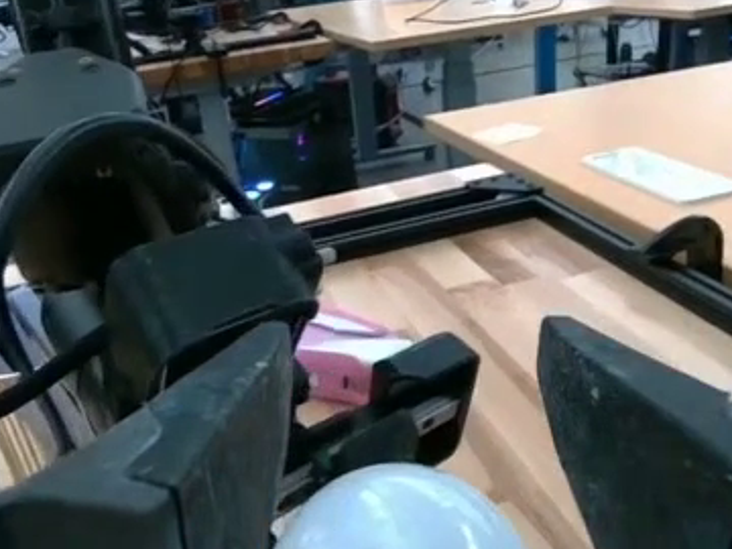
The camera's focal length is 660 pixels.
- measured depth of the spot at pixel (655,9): 232.6 centimetres
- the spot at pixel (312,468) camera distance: 20.3 centimetres
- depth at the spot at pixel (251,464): 8.2 centimetres
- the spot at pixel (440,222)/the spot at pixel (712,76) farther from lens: The spot at pixel (712,76)
